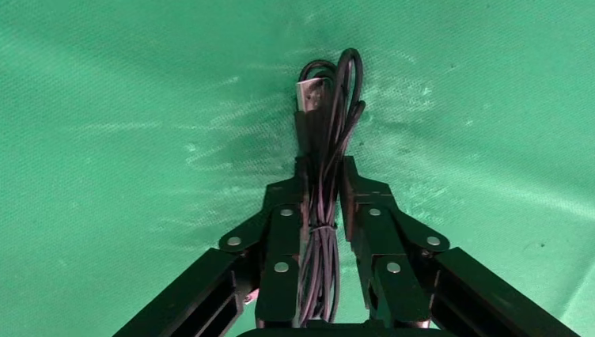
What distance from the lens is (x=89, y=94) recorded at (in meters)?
0.141

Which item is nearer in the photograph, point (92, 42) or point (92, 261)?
point (92, 42)

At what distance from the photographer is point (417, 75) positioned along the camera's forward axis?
0.515 ft

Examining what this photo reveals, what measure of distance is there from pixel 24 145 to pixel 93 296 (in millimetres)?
79

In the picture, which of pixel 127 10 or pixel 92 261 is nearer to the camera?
pixel 127 10

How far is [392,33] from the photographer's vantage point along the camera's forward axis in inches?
5.86

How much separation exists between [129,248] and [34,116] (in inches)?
2.74

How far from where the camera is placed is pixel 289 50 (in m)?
0.146

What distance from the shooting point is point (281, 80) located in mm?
149

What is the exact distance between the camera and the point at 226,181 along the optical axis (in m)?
0.160

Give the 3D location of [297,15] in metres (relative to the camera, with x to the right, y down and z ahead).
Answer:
(0.000, -0.063, 0.141)

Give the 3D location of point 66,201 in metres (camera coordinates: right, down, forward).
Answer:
(-0.103, 0.015, 0.155)

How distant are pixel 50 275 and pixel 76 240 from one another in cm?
2.3

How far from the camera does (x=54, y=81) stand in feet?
0.453

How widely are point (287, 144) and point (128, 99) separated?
6.9 cm

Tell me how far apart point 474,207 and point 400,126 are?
2.66 inches

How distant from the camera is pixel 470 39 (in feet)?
0.504

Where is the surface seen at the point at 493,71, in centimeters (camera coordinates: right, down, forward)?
(9.3, -4.6, 16.0)

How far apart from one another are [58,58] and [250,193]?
0.094m

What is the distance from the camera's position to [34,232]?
0.157 meters
